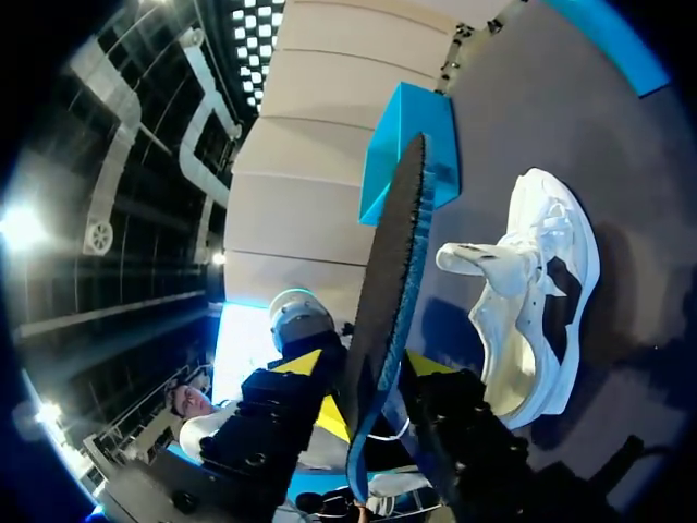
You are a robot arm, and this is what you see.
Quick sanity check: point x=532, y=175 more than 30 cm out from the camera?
Nope.
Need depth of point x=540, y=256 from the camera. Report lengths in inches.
6 in.
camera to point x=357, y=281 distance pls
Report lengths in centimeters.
202 cm.
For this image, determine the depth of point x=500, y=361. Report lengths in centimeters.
20 cm.
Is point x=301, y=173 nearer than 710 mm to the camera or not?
Nope.
